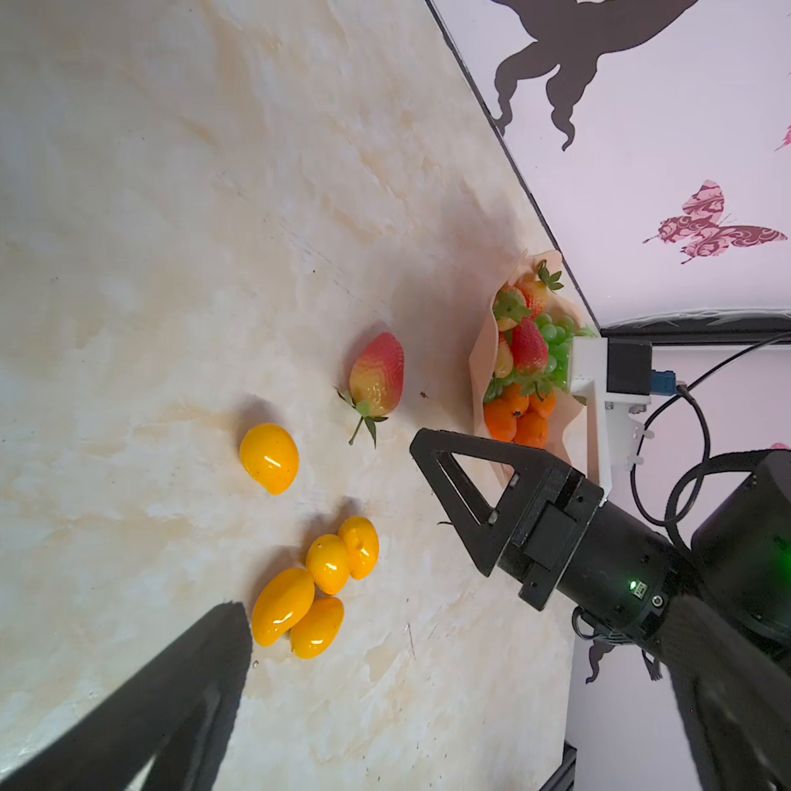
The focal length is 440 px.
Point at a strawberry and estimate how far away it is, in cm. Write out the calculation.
Position in the image: (374, 397)
Edge pixels: (349, 377), (398, 403)
Size in the image = √((398 - 349)² + (403 - 377)²) = 55 px
True size ≈ 3.9 cm
Depth = focal length · true size / size in the image = 440 · 3.9 / 55 = 31.2 cm
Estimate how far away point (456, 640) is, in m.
0.43
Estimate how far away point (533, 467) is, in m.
0.23
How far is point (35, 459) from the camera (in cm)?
16.5
